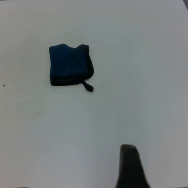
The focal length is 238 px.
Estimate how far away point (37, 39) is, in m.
0.673
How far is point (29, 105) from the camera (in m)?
0.553
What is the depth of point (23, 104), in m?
0.557
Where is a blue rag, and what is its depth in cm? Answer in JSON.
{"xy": [70, 64], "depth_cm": 59.7}
